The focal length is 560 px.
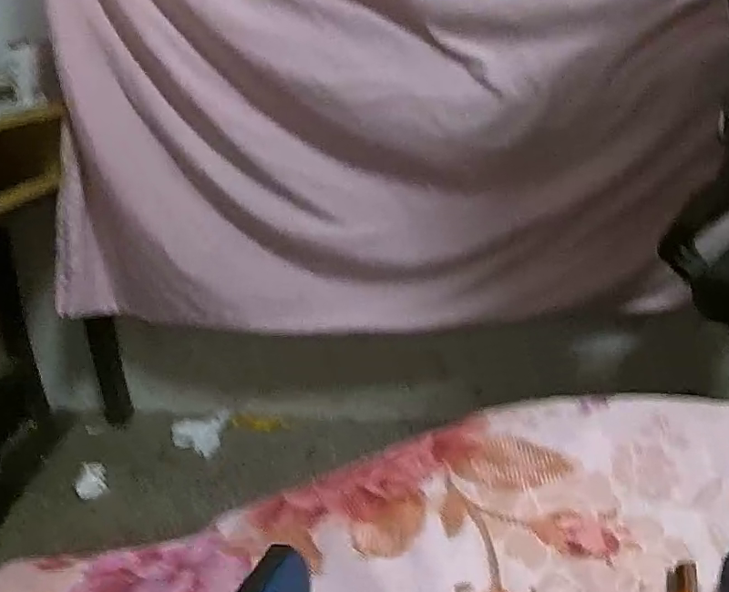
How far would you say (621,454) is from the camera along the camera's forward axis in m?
0.23

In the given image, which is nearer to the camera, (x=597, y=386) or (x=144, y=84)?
(x=144, y=84)

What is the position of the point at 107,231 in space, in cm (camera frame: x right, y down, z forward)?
(-49.5, -13.8, 98.5)

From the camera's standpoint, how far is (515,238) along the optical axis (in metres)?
0.93

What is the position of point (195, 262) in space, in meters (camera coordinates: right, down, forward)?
(-0.307, -0.067, 0.982)

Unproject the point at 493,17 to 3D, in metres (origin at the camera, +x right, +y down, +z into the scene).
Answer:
(0.178, -0.462, 0.821)

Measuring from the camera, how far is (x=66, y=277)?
1.00 meters

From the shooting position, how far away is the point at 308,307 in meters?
1.00

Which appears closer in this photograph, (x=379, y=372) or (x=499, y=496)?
(x=499, y=496)

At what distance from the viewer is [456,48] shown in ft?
2.78

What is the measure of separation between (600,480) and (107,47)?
3.402 ft

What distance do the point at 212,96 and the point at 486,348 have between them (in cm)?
70.0

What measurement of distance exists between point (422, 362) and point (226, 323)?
39.2 centimetres

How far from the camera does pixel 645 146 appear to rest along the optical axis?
2.768ft

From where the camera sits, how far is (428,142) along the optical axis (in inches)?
35.35

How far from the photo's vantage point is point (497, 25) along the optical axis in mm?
825

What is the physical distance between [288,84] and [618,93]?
53.9cm

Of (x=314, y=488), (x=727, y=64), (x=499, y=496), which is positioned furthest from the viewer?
(x=727, y=64)

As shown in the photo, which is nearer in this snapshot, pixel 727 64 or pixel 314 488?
pixel 314 488

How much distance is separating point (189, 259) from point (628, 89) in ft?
2.62

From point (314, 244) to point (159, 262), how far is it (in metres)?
0.29

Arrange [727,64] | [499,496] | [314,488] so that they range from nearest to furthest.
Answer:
[499,496] < [314,488] < [727,64]

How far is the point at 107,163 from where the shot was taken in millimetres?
931
